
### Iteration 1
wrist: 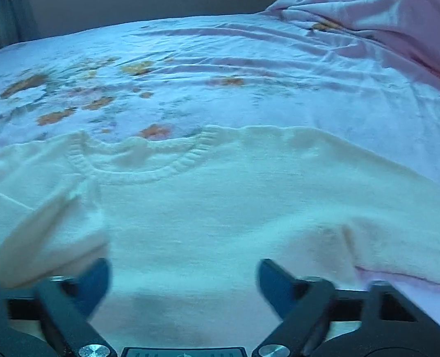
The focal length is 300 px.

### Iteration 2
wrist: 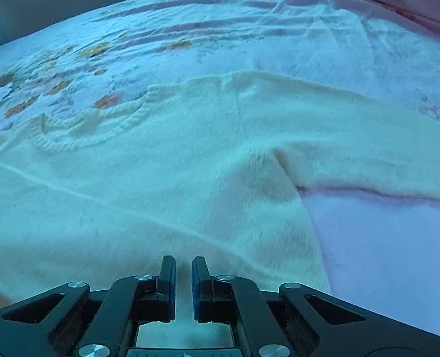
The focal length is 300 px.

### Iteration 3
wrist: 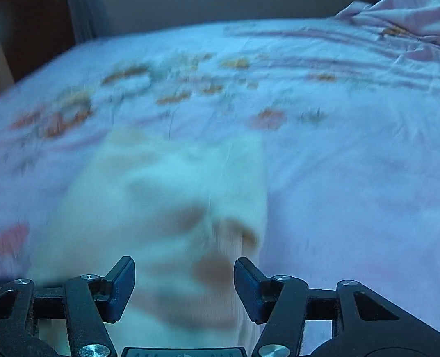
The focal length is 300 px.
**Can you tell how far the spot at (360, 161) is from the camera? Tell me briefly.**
About 307 millimeters from the camera.

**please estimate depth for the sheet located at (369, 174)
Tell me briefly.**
Estimated at 289 millimeters.

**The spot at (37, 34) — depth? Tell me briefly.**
1929 millimeters or so.

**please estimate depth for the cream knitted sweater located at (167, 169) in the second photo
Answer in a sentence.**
It's 245 millimeters away.

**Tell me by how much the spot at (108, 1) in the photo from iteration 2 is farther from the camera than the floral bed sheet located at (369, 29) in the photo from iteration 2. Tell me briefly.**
1077 millimeters more distance.

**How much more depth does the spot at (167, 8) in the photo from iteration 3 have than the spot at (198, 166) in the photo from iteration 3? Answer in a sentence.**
It's 1452 millimeters deeper.

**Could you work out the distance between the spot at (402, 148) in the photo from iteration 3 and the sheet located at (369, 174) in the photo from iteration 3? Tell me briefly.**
Estimated: 79 millimeters.

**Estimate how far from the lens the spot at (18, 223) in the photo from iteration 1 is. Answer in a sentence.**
It's about 232 millimeters away.

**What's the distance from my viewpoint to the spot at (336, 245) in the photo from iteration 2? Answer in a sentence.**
Its depth is about 182 millimeters.

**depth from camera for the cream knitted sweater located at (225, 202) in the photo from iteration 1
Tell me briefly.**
Roughly 256 millimeters.

